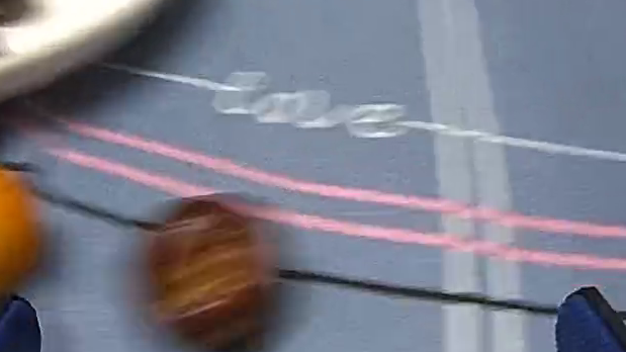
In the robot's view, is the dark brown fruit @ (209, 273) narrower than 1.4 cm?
No.

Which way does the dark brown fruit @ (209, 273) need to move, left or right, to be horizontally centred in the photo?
Right.

